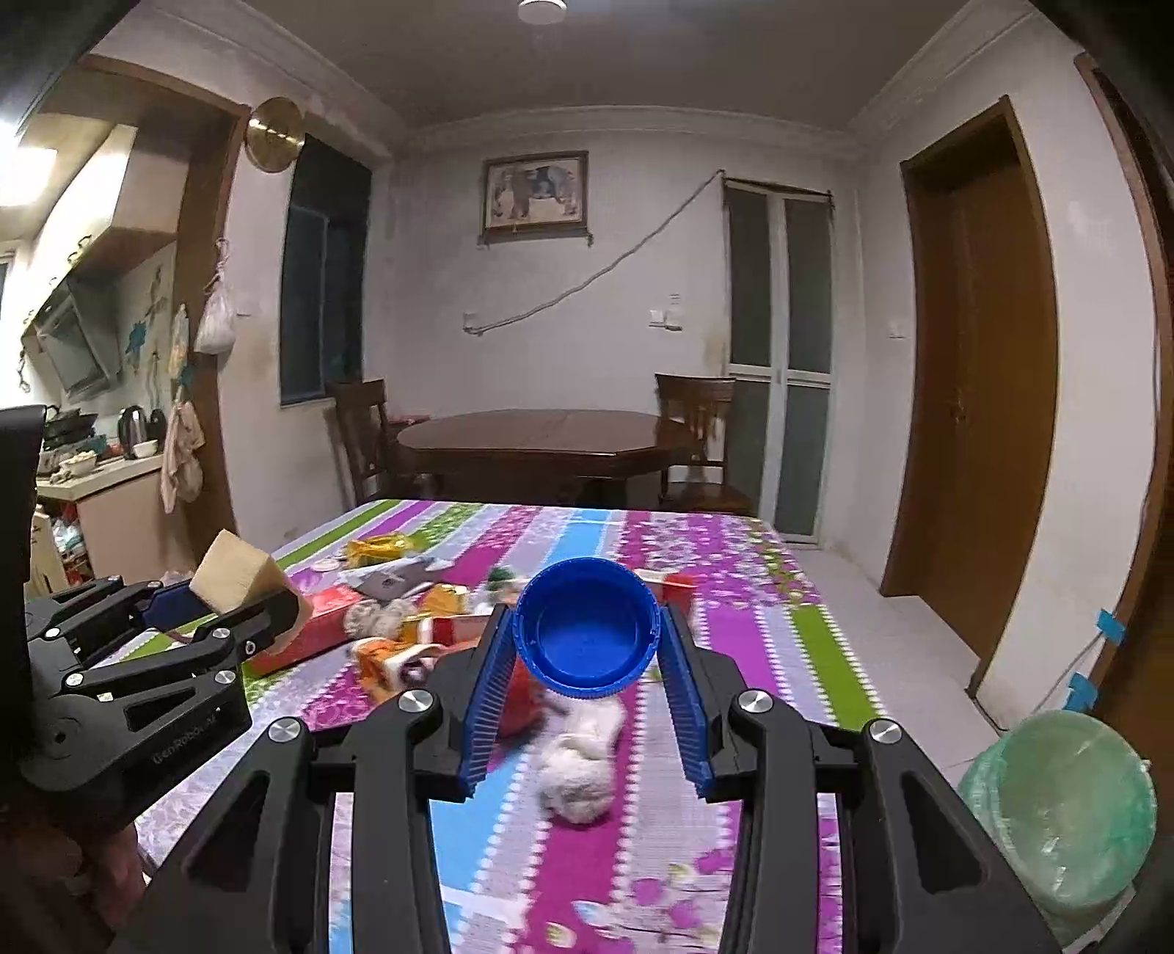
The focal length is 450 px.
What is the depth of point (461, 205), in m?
2.080
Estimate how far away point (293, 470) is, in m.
1.599
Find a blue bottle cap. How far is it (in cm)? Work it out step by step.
Position in the image: (585, 617)
Edge pixels: (525, 586), (646, 667)
Size in pixels = √((646 − 525)² + (667 − 586)²) = 146 px
True size ≈ 3.9 cm
Depth = focal length × true size ÷ size in pixels = 450 × 3.9 ÷ 146 = 12.0 cm
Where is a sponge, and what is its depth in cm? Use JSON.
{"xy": [234, 574], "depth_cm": 11.8}
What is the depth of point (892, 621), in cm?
163.7
